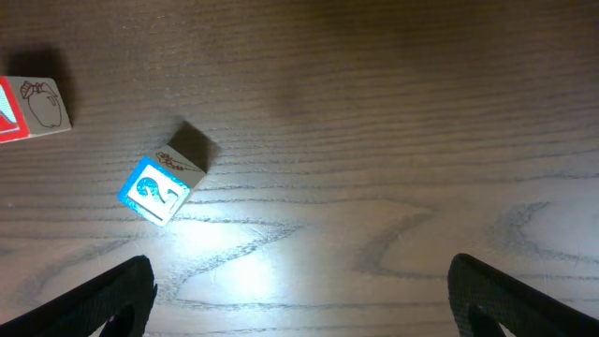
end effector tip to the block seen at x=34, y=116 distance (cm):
15.5
